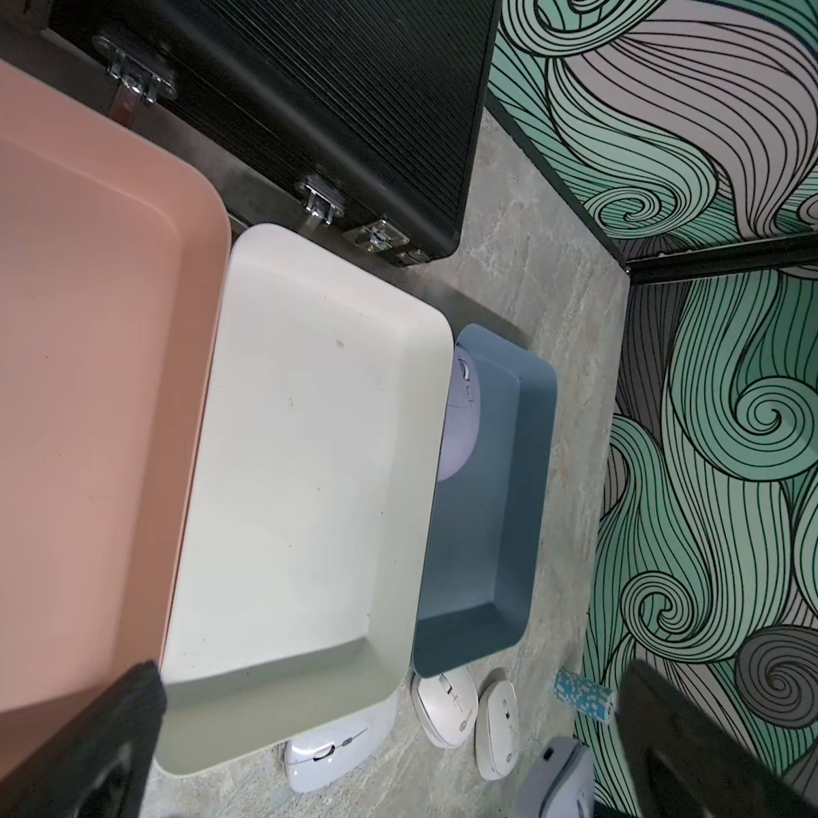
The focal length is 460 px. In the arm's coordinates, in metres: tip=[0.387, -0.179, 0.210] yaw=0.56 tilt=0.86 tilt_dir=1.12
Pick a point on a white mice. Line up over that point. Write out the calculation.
White mice: pixel (444, 697)
Where the gripper would land: (119, 509)
Gap right in the image: about 0.250 m
Gap up in the image: about -0.199 m
Image right, in the arm's axes = (cos(yaw), sin(yaw)) = (cos(0.56), sin(0.56)) = (0.847, 0.531)
Image up, in the arm's axes = (-sin(yaw), cos(yaw)) = (-0.531, 0.847)
Move = gap right * image right + gap up * image up = 0.250 * (0.847, 0.531) + (-0.199) * (-0.531, 0.847) = (0.317, -0.036) m
Goal = tip + move = (0.387, -0.179) + (0.317, -0.036) = (0.704, -0.215) m
Distance to move = sqrt(0.317^2 + (-0.036)^2) = 0.319 m
Lined up before moving (within 0.02 m)? 0.319 >= 0.02, so no
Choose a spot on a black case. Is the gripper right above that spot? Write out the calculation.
Black case: pixel (339, 89)
Where the gripper would land: (119, 509)
Gap right in the image: about 0.090 m
Gap up in the image: about 0.204 m
Image right, in the arm's axes = (cos(yaw), sin(yaw)) = (cos(0.56), sin(0.56)) = (0.847, 0.531)
Image up, in the arm's axes = (-sin(yaw), cos(yaw)) = (-0.531, 0.847)
Move = gap right * image right + gap up * image up = 0.090 * (0.847, 0.531) + 0.204 * (-0.531, 0.847) = (-0.032, 0.221) m
Goal = tip + move = (0.387, -0.179) + (-0.032, 0.221) = (0.355, 0.042) m
Distance to move = sqrt((-0.032)^2 + 0.221^2) = 0.223 m
Lined up (within 0.02 m)? 0.223 >= 0.02, so no
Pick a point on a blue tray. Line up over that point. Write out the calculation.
Blue tray: pixel (485, 523)
Where the gripper would land: (119, 509)
Gap right in the image: about 0.340 m
Gap up in the image: about -0.073 m
Image right, in the arm's axes = (cos(yaw), sin(yaw)) = (cos(0.56), sin(0.56)) = (0.847, 0.531)
Image up, in the arm's axes = (-sin(yaw), cos(yaw)) = (-0.531, 0.847)
Move = gap right * image right + gap up * image up = 0.340 * (0.847, 0.531) + (-0.073) * (-0.531, 0.847) = (0.327, 0.119) m
Goal = tip + move = (0.387, -0.179) + (0.327, 0.119) = (0.714, -0.060) m
Distance to move = sqrt(0.327^2 + 0.119^2) = 0.348 m
Lined up before moving (within 0.02 m)? 0.348 >= 0.02, so no
